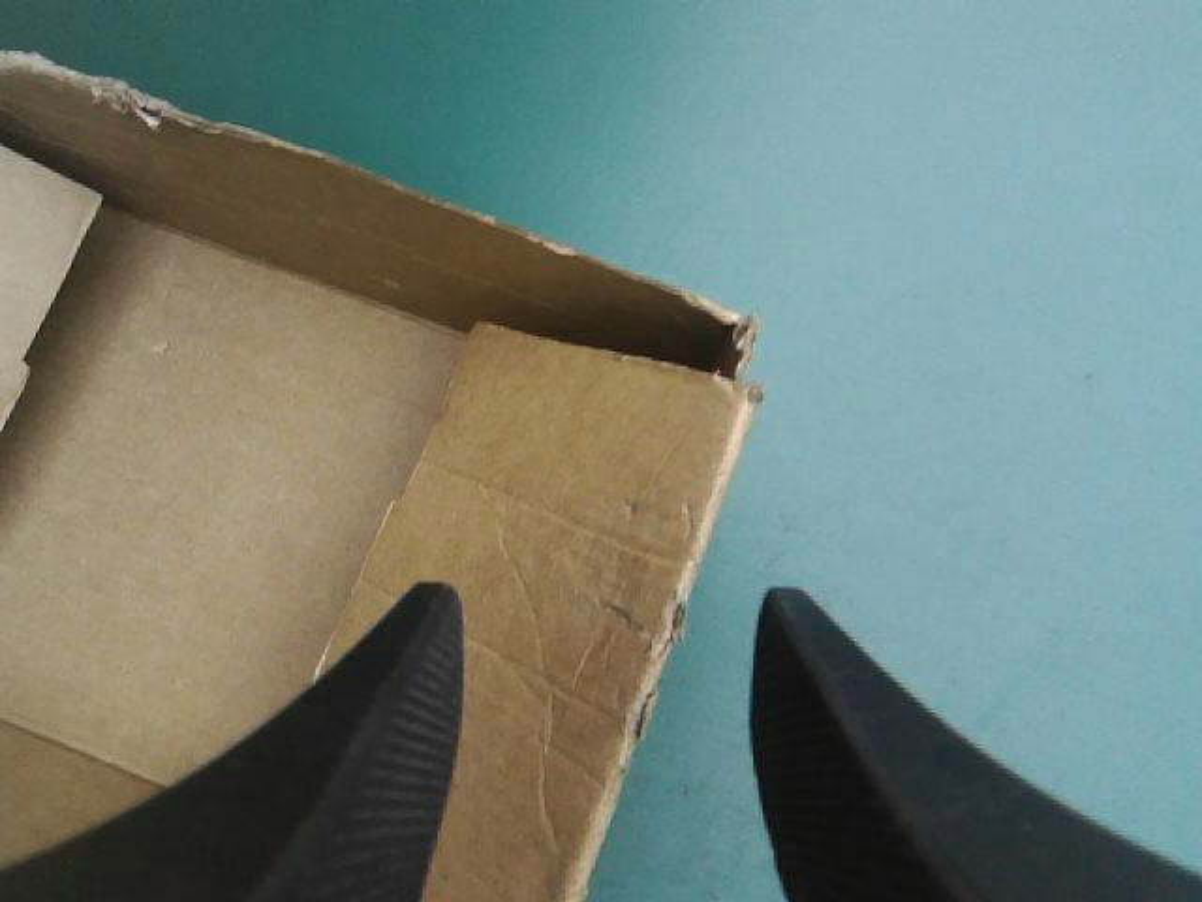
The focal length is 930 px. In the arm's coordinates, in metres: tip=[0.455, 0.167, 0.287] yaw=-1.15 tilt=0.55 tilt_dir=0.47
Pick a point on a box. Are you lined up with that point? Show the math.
Box: pixel (307, 389)
Where the gripper would land: (613, 623)
Gap right in the image ~ -0.108 m
Gap up in the image ~ 0.074 m
Image right, in the arm's axes = (cos(yaw), sin(yaw)) = (cos(-1.15), sin(-1.15)) = (0.408, -0.913)
Image up, in the arm's axes = (-sin(yaw), cos(yaw)) = (0.913, 0.408)
Move = gap right * image right + gap up * image up = -0.108 * (0.408, -0.913) + 0.074 * (0.913, 0.408) = (0.023, 0.129) m
Goal = tip + move = (0.455, 0.167) + (0.023, 0.129) = (0.478, 0.296) m
Length of the move = sqrt(0.023**2 + 0.129**2) = 0.131 m
Lined up (within 0.02 m)? 0.131 >= 0.02, so no
